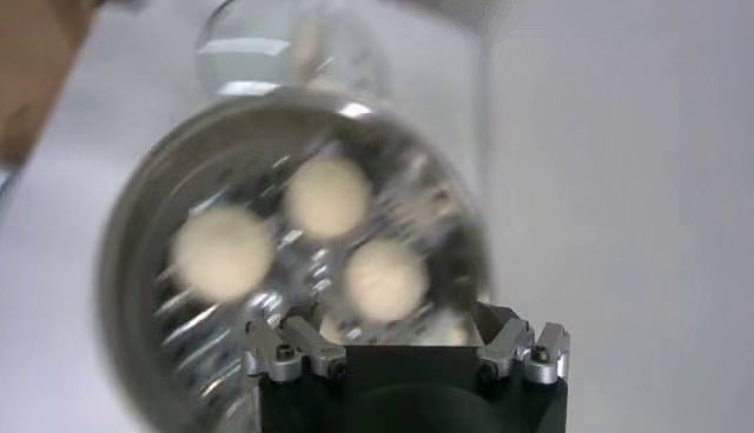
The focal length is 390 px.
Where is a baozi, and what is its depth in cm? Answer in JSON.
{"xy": [328, 195], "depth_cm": 35.9}
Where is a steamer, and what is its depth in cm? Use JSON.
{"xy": [141, 237], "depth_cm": 29.9}
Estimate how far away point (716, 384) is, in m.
0.300
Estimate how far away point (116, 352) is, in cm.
23.7
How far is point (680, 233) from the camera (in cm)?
35.0
